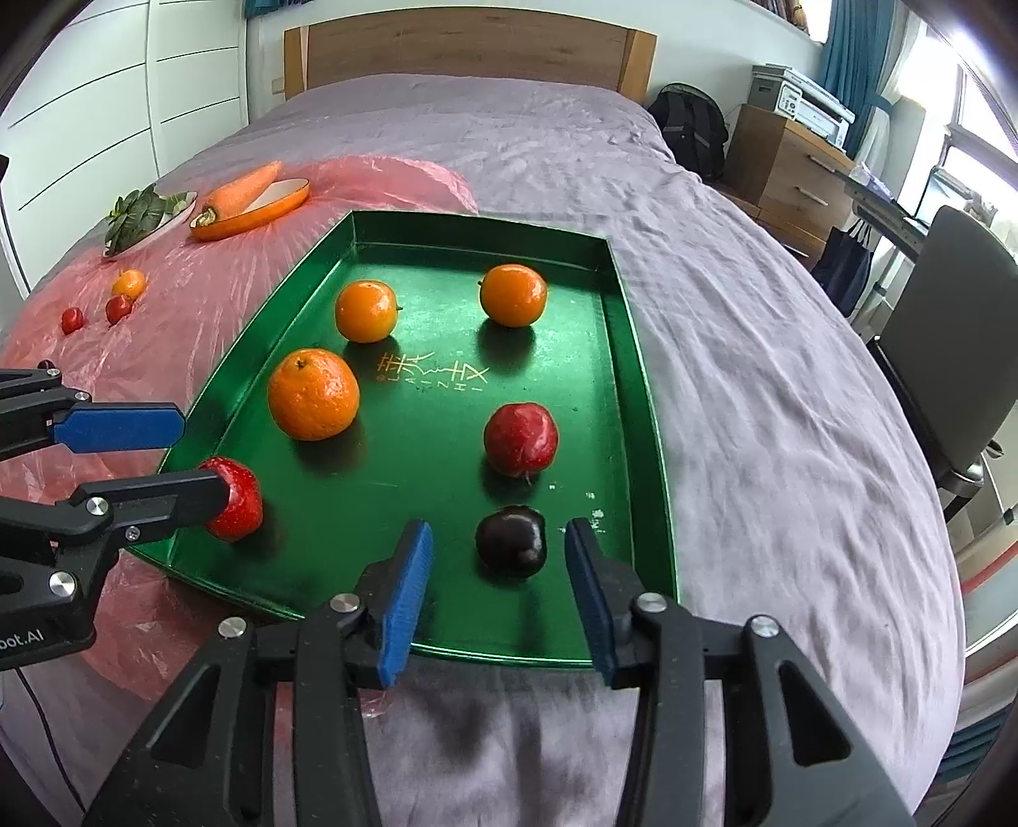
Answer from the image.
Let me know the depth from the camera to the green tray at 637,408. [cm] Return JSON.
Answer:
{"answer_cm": 19.0}
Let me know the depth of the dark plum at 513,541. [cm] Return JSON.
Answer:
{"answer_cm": 14.0}
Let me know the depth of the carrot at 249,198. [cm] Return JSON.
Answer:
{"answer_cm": 37.3}
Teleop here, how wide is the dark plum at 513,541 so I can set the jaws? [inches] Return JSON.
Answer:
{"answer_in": 1.1}
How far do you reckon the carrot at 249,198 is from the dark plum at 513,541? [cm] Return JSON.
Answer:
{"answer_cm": 53.1}
